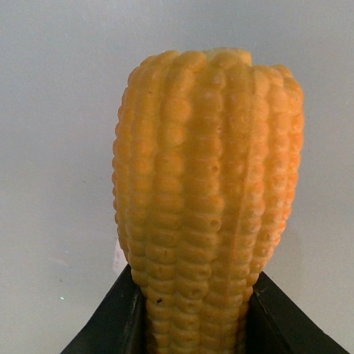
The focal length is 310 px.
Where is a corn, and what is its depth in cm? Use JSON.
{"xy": [207, 195], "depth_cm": 6.5}
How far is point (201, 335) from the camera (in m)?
0.075
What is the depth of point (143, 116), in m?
0.067
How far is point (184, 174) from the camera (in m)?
0.066
